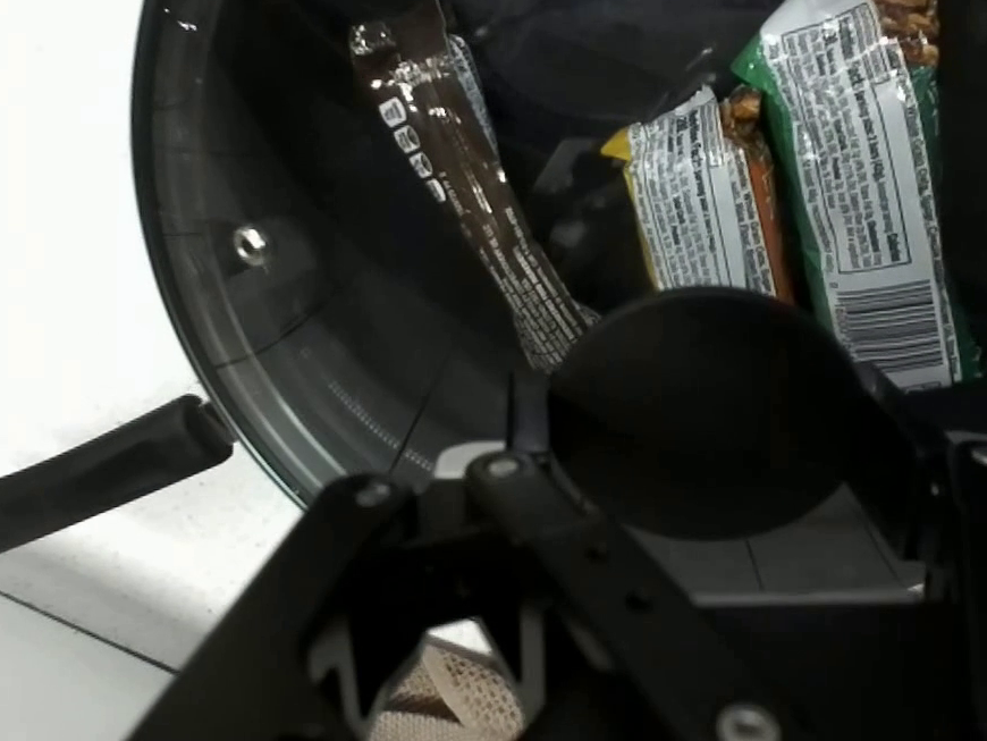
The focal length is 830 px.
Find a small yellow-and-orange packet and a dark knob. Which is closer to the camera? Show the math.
Small yellow-and-orange packet: at (699, 196), depth ~ 23.4 cm
Dark knob: at (705, 413), depth ~ 15.5 cm
Depths: 15.5 < 23.4
Closer: dark knob
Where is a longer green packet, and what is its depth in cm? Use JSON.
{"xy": [863, 174], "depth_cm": 22.0}
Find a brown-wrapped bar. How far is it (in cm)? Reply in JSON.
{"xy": [478, 174], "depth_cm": 24.5}
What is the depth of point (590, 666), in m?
0.082
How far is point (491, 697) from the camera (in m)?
0.384
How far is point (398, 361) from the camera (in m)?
0.301
